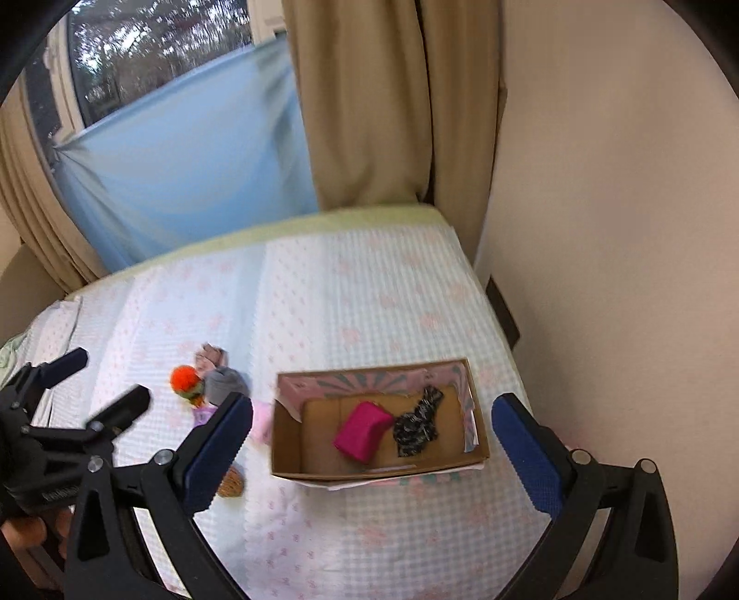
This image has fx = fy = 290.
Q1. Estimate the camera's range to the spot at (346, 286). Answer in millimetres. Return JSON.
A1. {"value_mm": 676}

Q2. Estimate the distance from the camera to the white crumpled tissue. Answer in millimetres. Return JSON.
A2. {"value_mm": null}

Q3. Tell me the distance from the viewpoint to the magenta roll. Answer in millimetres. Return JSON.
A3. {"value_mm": 434}

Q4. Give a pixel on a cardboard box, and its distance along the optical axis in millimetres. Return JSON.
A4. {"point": [287, 443], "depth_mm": 414}

